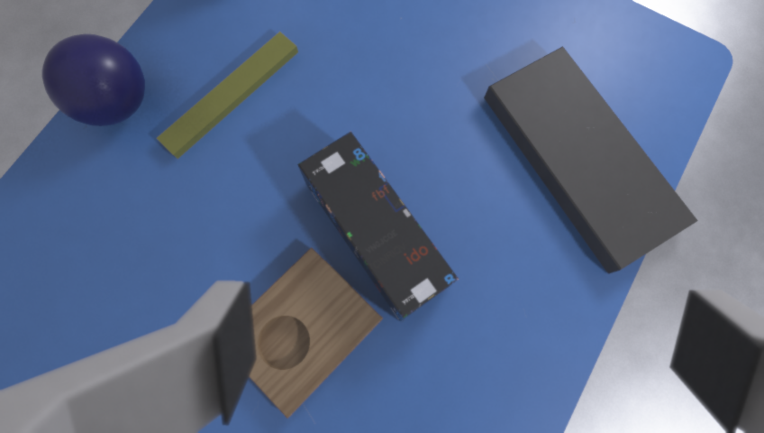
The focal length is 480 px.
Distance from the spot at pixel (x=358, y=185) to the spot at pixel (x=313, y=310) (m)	0.068
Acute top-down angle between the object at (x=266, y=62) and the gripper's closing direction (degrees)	48
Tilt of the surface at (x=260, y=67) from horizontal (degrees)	0
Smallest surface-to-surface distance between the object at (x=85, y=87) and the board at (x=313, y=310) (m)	0.123
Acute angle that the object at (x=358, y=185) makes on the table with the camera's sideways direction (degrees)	55
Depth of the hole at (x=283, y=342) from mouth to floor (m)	0.007
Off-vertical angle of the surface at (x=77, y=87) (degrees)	53
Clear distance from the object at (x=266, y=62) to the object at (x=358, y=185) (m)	0.064
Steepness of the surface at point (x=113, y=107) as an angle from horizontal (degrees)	79
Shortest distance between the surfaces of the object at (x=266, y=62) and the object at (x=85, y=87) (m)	0.018
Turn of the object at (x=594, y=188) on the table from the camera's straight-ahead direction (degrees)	33
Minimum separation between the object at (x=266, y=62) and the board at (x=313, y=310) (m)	0.094
